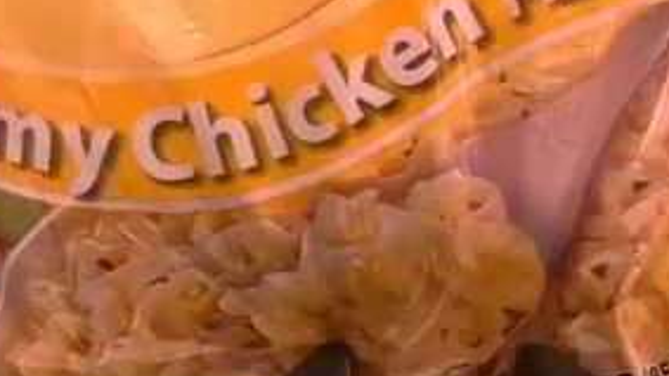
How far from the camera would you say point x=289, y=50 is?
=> 90 mm
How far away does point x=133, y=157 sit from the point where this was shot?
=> 94 mm
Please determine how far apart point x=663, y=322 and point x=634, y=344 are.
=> 4 mm
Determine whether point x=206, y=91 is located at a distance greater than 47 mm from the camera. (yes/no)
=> yes
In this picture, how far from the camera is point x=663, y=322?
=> 95 mm
